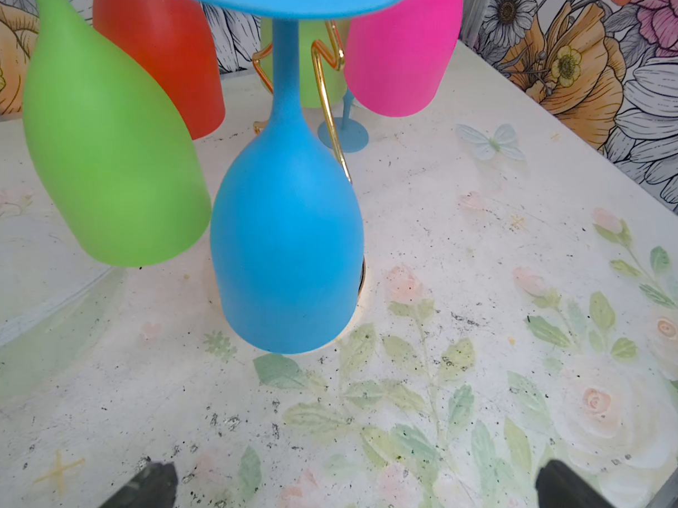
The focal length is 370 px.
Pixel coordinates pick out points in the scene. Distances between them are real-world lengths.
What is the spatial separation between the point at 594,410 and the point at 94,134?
17.73 inches

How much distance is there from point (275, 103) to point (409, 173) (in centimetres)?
41.5

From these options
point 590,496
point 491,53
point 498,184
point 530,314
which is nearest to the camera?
point 590,496

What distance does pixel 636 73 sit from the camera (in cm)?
60.3

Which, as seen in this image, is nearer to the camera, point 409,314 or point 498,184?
point 409,314

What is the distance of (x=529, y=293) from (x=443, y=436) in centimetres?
19.9

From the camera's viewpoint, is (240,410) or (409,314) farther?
(409,314)

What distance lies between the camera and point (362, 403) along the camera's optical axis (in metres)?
0.34

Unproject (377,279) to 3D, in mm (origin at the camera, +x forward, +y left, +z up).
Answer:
(419, -44, -27)

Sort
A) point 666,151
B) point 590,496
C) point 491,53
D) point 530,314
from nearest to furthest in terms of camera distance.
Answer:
point 590,496
point 530,314
point 666,151
point 491,53

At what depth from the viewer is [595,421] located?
0.35 m

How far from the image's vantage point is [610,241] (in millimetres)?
495

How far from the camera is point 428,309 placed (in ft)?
1.32

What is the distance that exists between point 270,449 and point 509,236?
1.212 feet

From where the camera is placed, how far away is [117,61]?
0.18m

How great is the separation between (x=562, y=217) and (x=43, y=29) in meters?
0.56

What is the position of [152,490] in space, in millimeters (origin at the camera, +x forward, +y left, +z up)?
(84, 41, -49)

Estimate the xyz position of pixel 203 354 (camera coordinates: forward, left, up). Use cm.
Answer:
(35.1, 12.4, -8.8)

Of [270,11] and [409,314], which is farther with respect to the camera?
[409,314]

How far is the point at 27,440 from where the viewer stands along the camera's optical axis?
29.8 centimetres

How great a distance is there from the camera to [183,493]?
286mm

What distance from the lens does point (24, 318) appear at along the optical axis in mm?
355

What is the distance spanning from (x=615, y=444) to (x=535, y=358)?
97 millimetres
